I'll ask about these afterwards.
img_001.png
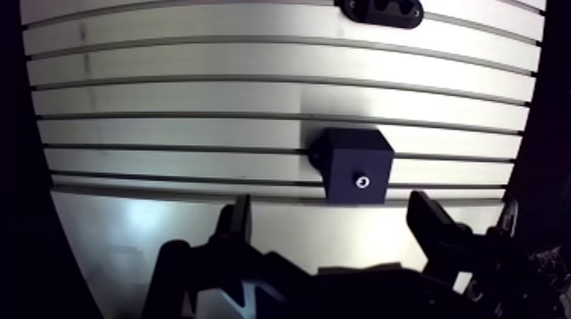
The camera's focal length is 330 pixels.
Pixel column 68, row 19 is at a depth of 363 millimetres.
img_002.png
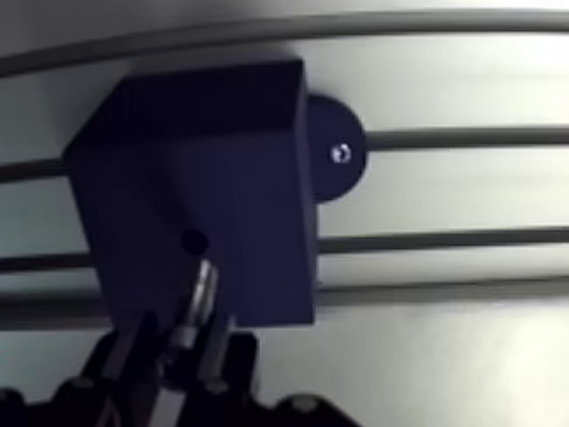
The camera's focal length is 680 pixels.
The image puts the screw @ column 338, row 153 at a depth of 262 millimetres.
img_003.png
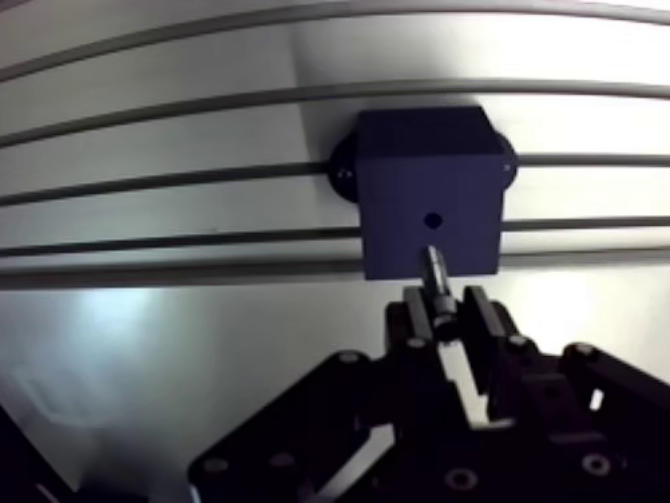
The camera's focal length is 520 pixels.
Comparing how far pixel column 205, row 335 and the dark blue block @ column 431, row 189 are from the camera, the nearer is the dark blue block @ column 431, row 189.
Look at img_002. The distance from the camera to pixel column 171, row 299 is 232 millimetres.
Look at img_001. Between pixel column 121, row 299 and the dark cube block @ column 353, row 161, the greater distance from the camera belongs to pixel column 121, row 299.
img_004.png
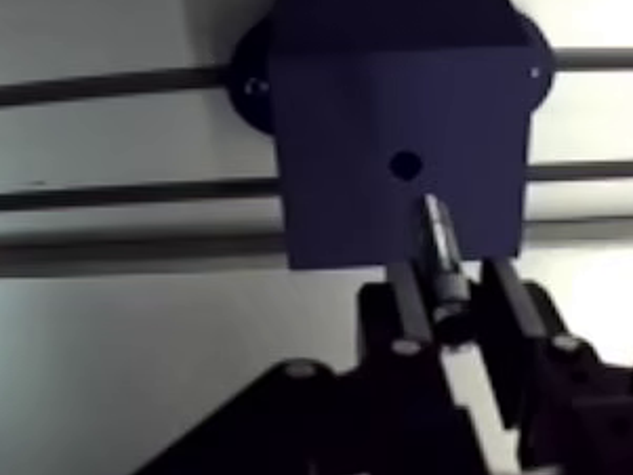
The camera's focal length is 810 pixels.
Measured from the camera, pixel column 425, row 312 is 165 millimetres away.
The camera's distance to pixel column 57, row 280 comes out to 340 millimetres.
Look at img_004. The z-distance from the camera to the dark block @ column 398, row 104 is 222 millimetres.
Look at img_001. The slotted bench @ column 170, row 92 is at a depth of 409 millimetres.
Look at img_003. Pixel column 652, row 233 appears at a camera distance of 331 millimetres.
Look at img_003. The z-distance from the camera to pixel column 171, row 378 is 445 millimetres.
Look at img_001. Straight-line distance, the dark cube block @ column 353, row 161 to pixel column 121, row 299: 553 millimetres.
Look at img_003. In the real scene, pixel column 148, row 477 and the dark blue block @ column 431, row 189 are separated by 529 millimetres, point to point.
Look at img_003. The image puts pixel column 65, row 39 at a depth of 278 millimetres.
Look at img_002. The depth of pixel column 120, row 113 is 230 millimetres.
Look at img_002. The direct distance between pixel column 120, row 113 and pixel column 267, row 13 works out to 68 millimetres.
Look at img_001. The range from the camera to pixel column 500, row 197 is 471 millimetres.
